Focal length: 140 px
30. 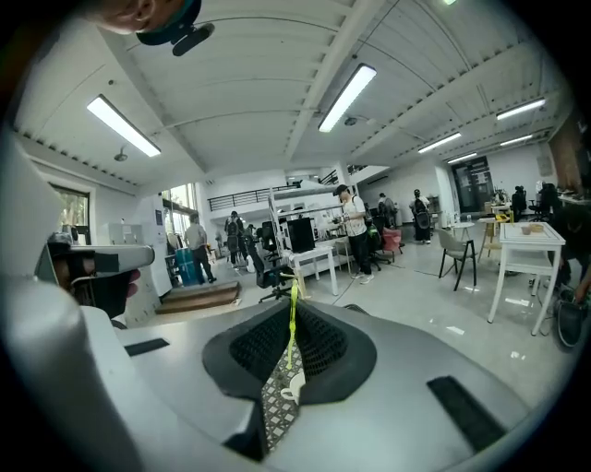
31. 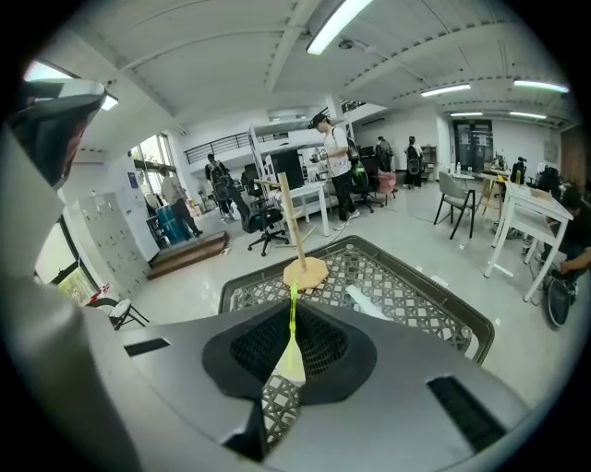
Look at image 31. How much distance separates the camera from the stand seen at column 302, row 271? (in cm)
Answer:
48 cm
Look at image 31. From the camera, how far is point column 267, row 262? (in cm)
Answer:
174 cm
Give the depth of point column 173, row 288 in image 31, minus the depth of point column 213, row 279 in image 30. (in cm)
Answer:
-136 cm
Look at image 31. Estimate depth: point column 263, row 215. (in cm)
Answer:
174 cm
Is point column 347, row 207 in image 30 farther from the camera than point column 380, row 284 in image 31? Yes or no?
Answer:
Yes
